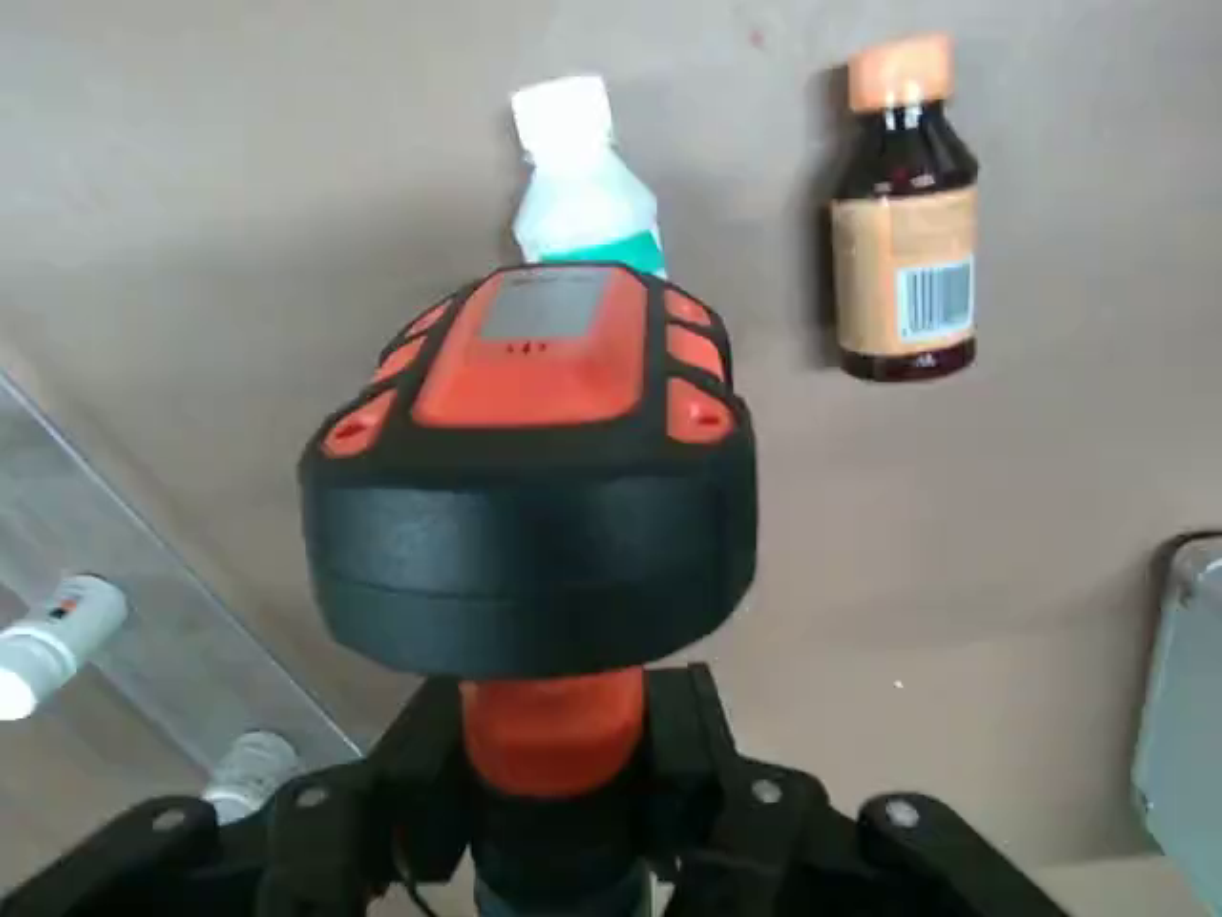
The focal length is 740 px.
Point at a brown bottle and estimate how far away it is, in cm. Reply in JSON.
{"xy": [905, 226], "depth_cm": 21.9}
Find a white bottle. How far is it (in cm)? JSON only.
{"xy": [579, 188], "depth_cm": 21.9}
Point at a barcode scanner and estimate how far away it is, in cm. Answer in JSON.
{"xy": [533, 472], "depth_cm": 7.7}
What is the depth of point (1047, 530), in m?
0.309
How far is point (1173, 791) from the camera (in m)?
0.331
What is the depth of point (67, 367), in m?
0.280
